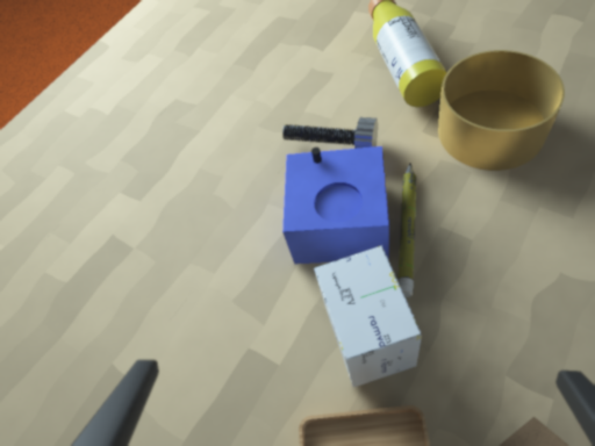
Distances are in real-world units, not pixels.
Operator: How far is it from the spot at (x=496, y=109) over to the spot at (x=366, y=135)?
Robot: about 13 cm
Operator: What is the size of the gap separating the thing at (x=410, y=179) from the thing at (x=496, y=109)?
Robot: about 4 cm
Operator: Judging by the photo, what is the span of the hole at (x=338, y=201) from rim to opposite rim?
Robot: about 4 cm
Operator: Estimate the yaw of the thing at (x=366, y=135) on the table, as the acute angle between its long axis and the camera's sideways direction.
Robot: about 14°
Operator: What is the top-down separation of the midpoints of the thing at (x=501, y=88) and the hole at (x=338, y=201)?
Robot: about 18 cm
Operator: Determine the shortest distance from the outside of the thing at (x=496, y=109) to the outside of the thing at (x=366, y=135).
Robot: about 6 cm
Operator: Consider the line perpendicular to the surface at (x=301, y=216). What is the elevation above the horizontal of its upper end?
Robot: about 90°
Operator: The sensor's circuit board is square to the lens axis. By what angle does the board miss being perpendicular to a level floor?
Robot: about 57°
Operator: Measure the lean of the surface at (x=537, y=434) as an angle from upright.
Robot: about 61°
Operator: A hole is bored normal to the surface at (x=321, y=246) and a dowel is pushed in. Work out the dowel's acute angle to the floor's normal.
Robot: about 90°
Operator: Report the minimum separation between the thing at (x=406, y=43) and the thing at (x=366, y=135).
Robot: about 4 cm
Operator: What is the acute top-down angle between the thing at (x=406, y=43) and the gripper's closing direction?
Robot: about 76°
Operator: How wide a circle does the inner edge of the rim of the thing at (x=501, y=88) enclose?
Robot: about 9 cm
